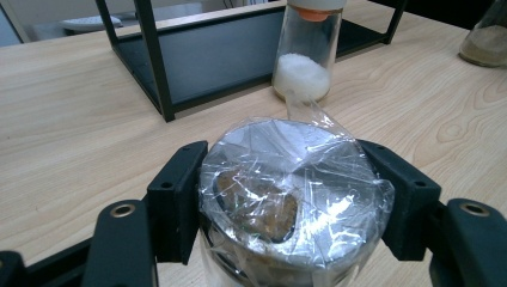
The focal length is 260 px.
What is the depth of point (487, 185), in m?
0.22
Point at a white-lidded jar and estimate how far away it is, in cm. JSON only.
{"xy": [312, 18], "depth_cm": 23.1}
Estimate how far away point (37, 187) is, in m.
0.20
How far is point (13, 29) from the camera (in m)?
1.19
